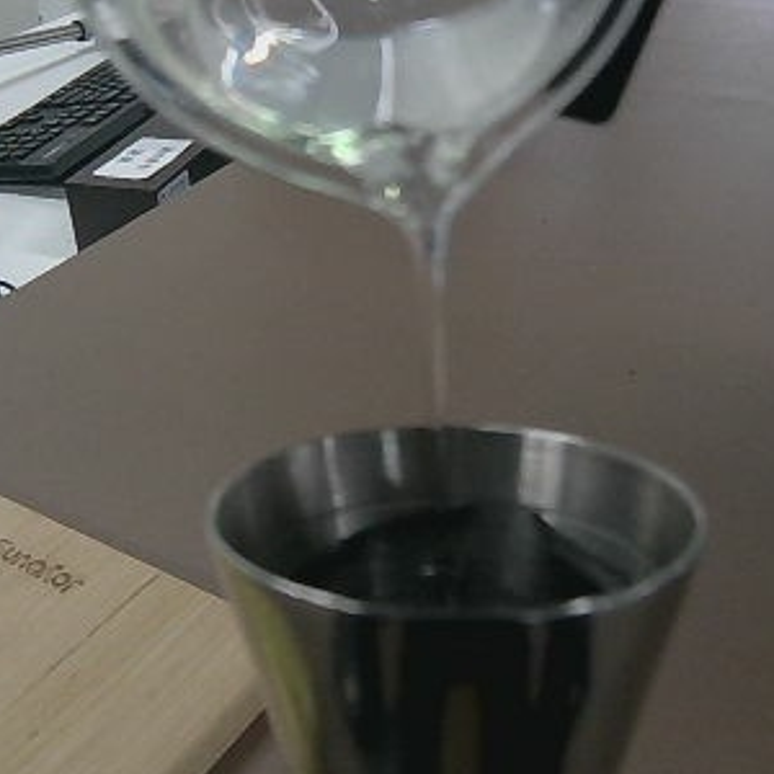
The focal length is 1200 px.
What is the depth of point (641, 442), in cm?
52.3
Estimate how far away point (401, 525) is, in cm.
13.2
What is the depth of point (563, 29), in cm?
9.8
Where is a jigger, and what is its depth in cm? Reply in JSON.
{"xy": [494, 710], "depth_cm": 9.8}
